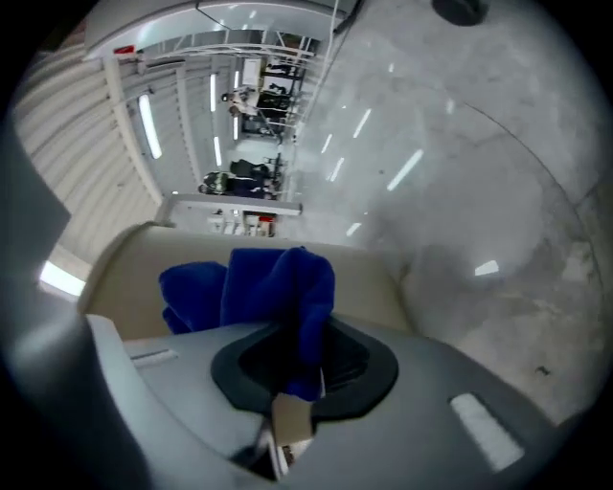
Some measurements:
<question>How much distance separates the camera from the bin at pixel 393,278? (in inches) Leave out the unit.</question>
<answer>8</answer>
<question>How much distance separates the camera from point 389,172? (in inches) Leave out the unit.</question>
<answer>9</answer>
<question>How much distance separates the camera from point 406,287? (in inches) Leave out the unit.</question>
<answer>7</answer>
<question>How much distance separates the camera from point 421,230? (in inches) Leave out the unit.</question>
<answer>6</answer>
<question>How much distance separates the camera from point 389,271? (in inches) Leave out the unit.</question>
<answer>8</answer>
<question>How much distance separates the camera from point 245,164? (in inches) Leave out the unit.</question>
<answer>111</answer>
